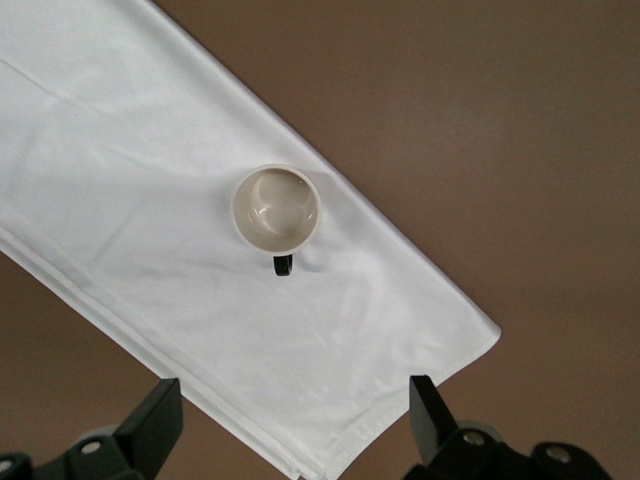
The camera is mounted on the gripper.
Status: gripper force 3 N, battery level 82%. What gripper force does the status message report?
3 N
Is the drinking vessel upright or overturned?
Upright
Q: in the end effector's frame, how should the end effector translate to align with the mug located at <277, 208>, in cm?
Left: 4.0 cm, up: 6.4 cm
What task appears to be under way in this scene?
A two-fingered gripper appears to be positioned to handle a mug or the cloth beneath it.
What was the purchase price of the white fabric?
The purchase price of the fabric cannot be determined from the photo.
